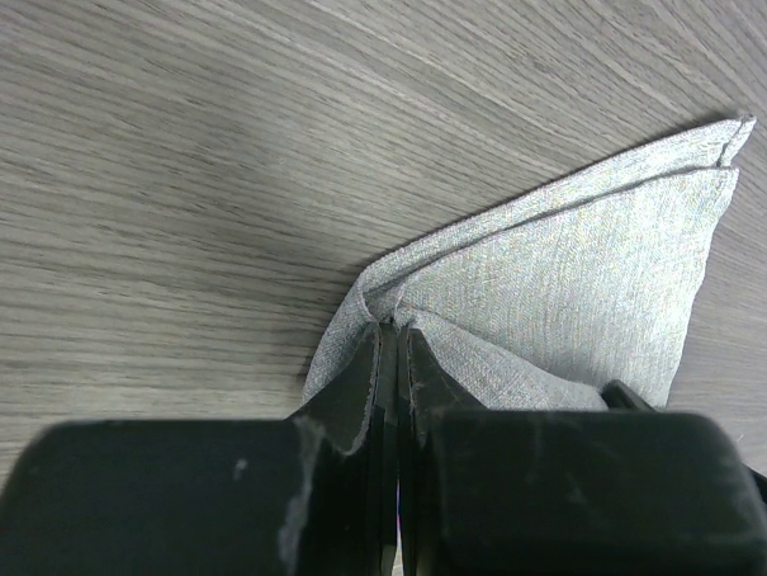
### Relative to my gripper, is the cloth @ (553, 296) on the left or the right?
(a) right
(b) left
a

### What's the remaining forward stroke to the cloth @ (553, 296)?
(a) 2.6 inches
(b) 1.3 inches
b

